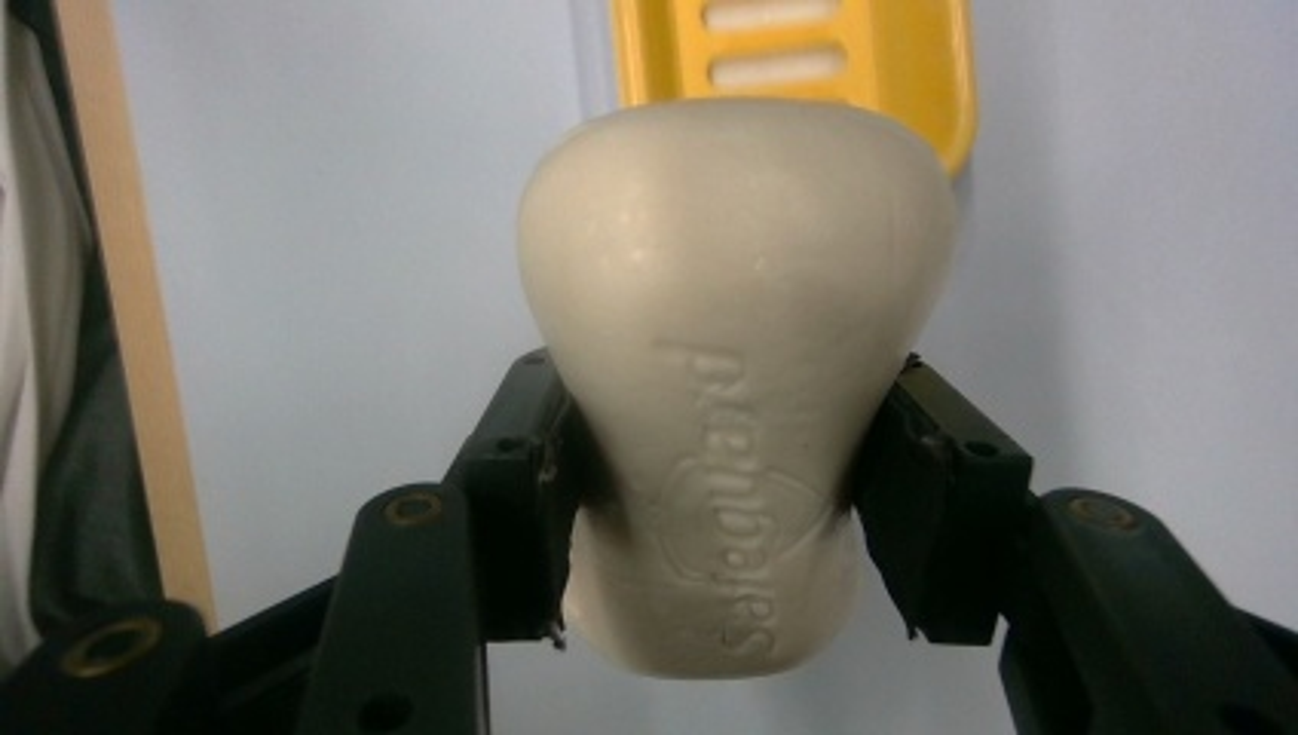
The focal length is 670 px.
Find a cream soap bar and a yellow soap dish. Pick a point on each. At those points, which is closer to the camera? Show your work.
Cream soap bar: pixel (736, 222), depth ≈ 6.0 cm
Yellow soap dish: pixel (877, 53), depth ≈ 20.0 cm
Depths: 6.0 < 20.0
Closer to the camera: cream soap bar
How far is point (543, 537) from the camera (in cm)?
6.6
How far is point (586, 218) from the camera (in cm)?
6.3
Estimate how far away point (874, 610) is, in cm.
22.5
